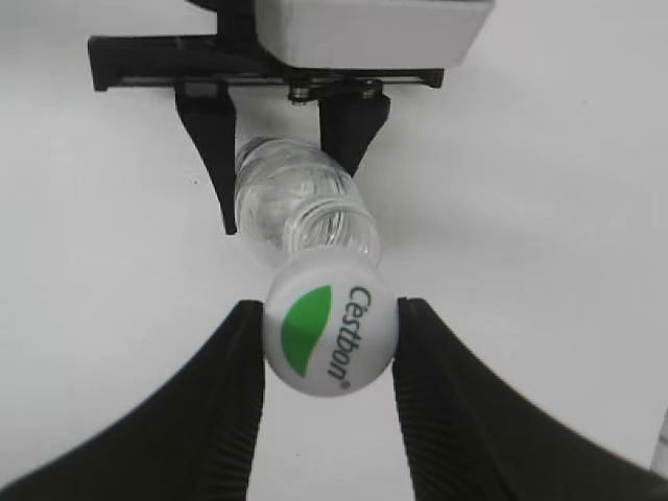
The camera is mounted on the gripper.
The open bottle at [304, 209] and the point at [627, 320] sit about 33.7 cm from each other.
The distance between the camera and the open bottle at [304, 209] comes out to 19.5 cm.
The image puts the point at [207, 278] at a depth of 32.4 cm.
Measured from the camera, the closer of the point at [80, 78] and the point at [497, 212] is the point at [80, 78].
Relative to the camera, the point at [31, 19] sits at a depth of 27.7 cm.
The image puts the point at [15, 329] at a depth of 30.2 cm.
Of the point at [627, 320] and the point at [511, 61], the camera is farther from the point at [627, 320].
